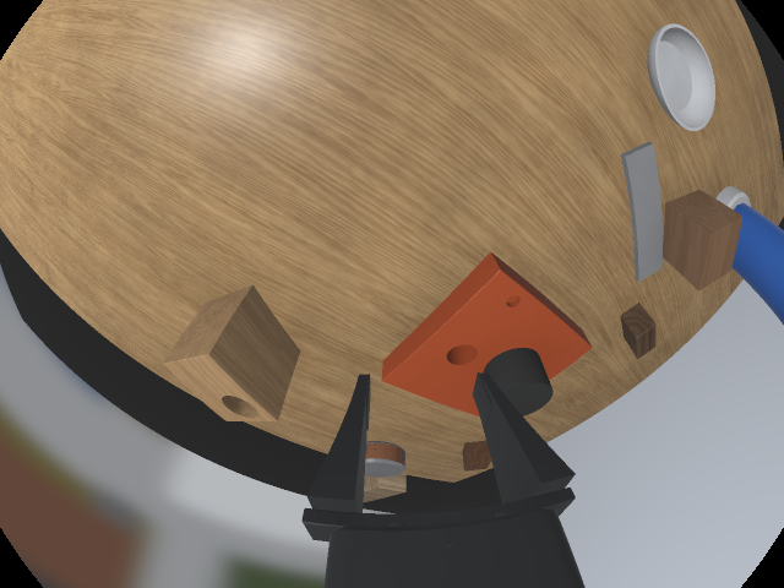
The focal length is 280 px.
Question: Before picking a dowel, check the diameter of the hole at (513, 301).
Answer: 1.0 centimeters

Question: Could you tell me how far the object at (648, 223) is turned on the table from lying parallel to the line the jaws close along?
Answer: 56 degrees

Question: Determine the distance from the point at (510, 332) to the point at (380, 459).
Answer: 27.2 centimeters

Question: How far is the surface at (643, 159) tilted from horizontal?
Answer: 0 degrees

